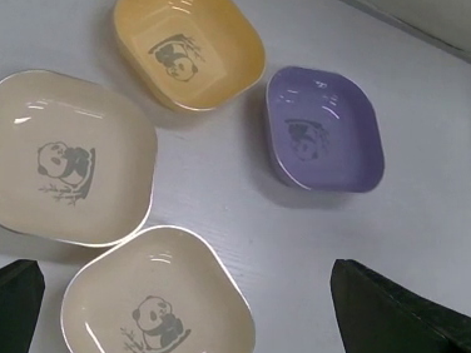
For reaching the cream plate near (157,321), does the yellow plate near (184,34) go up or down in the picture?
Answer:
Down.
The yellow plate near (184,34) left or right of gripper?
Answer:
Left.
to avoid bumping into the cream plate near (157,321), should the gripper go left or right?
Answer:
Right.
